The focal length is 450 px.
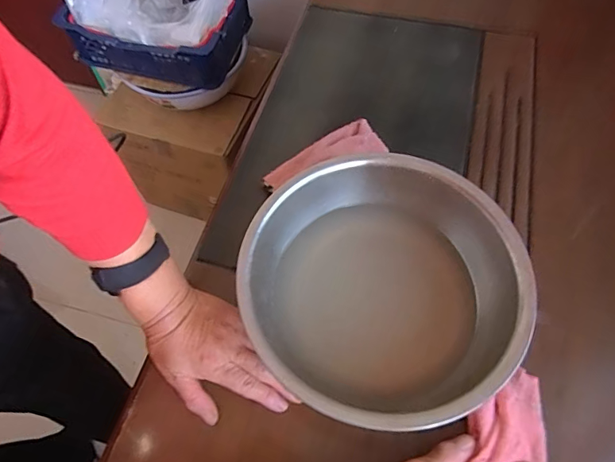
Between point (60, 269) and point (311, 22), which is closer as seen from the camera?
point (311, 22)

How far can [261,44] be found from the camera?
1.224 metres

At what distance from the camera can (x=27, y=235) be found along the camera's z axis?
4.073 ft

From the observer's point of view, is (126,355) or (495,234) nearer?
(495,234)

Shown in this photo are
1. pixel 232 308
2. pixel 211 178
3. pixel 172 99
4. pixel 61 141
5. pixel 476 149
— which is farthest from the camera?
pixel 211 178

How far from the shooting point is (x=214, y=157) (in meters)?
1.075

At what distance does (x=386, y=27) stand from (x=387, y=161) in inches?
13.64

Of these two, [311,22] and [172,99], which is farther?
[172,99]

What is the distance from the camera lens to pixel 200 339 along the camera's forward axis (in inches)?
17.55

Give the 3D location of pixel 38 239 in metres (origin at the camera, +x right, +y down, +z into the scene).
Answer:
(-0.750, 0.024, 1.256)

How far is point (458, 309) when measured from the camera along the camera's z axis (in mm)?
472

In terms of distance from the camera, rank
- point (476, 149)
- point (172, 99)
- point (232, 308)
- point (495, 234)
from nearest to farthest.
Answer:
point (495, 234) → point (232, 308) → point (476, 149) → point (172, 99)

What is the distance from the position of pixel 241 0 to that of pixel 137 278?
0.835m

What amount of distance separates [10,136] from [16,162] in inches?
0.81

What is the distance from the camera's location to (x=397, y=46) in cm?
69.8

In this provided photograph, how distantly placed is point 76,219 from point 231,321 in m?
0.180

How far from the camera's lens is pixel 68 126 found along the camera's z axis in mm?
328

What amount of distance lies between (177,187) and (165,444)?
935 mm

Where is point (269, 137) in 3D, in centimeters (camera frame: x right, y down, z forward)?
(-5.2, -13.0, 61.6)

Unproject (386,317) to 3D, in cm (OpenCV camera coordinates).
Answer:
(8.4, 9.2, 48.1)

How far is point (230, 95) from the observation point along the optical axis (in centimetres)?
113.6

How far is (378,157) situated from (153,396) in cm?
34.4

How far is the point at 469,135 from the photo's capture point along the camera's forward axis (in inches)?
25.21
